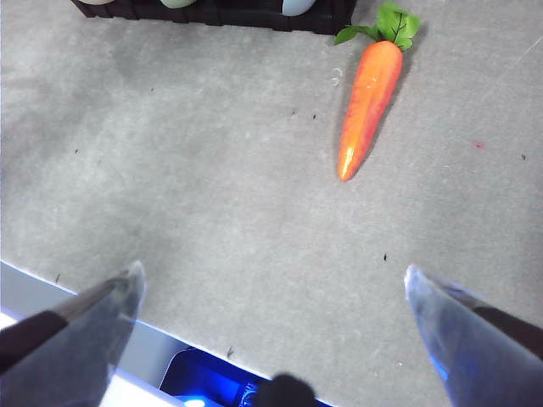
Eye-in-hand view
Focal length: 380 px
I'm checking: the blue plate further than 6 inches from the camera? Not in the image.
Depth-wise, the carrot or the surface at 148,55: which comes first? The carrot.
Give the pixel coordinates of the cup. Not in the image.
